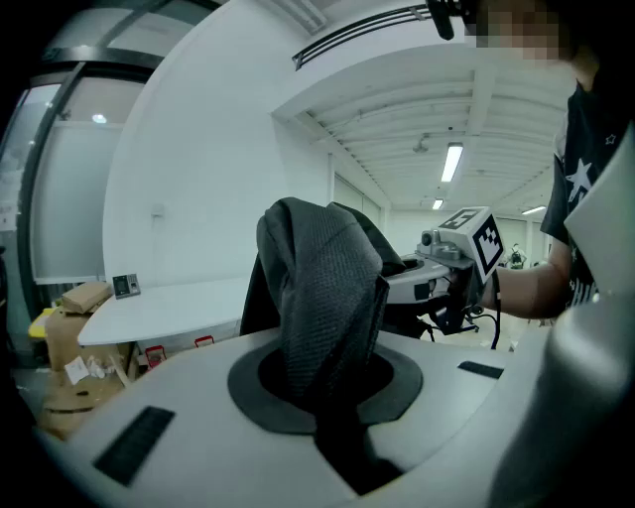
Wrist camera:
Could you estimate how far pixel 450,200 is from the camera, in inches? Tell me briefly.
Somewhere near 134.6 inches.
Need to know if pixel 357,169 is further from the camera than pixel 183,292. Write 1 for yes and 0 for no.
1
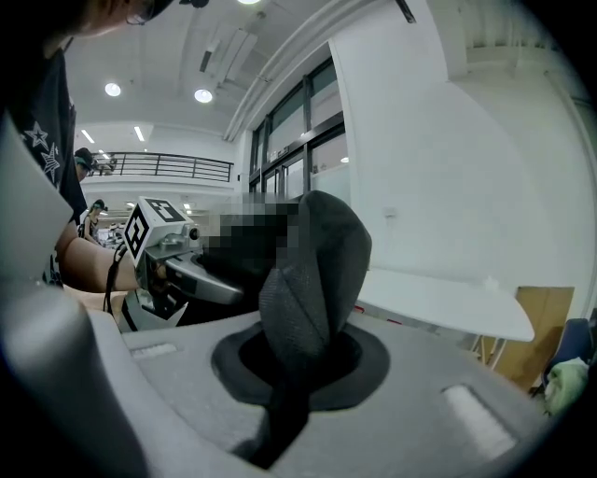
Could you estimate how far pixel 393,228 is from the camera, in inches? Tell me briefly.
Somewhere near 42.3 inches.
Need to know if pixel 300,146 is further from the camera than pixel 420,150. Write 1 for yes and 0 for no.
1
